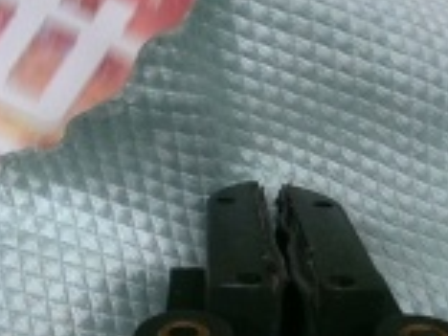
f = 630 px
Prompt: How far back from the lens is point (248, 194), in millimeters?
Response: Around 96 millimeters.

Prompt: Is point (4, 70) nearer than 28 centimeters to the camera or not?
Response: yes

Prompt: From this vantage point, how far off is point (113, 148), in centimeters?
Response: Around 9.9 centimeters.

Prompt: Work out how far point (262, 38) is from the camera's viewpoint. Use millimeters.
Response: I'd say 103 millimeters.

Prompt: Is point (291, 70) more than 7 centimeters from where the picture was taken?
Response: yes

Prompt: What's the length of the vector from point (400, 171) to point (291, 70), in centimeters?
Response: It comes to 2.5 centimeters.

